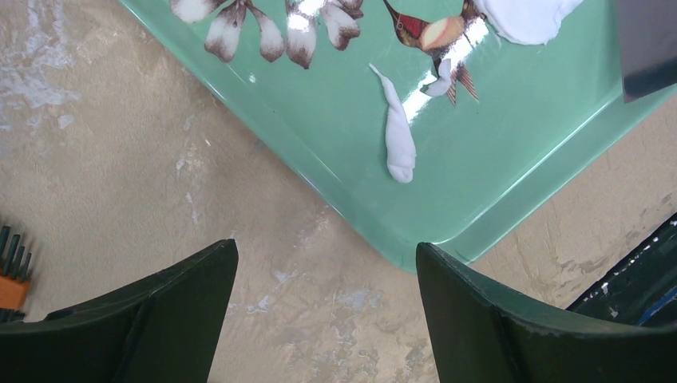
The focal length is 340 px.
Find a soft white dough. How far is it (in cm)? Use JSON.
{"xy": [401, 161], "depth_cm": 19.6}
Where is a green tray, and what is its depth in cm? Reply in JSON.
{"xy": [506, 145], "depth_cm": 20.5}
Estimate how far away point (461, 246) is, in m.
0.225
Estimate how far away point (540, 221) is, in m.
0.236
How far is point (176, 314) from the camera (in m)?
0.095
